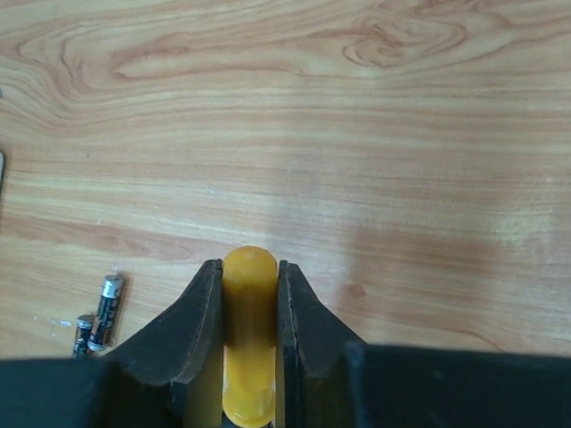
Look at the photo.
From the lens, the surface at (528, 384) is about 3 cm away.
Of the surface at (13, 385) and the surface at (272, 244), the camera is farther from the surface at (272, 244).
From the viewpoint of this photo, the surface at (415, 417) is 3 cm away.
